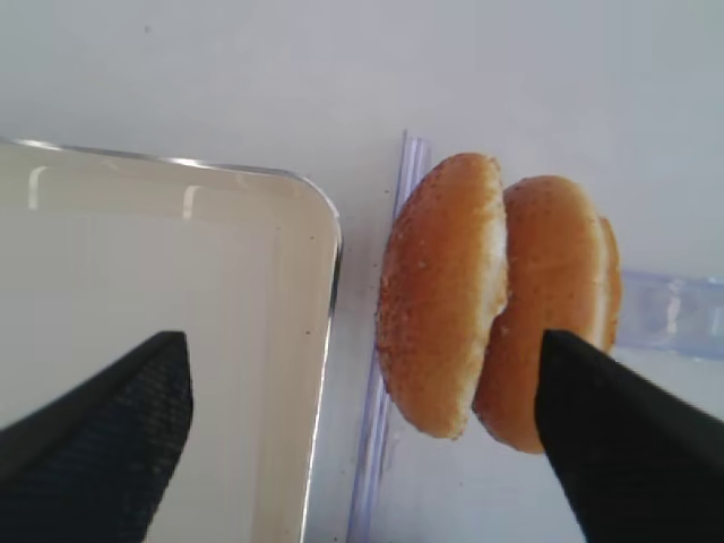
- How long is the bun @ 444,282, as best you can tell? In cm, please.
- Approximately 8.5 centimeters
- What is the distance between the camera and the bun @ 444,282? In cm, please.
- Approximately 14.8 centimeters
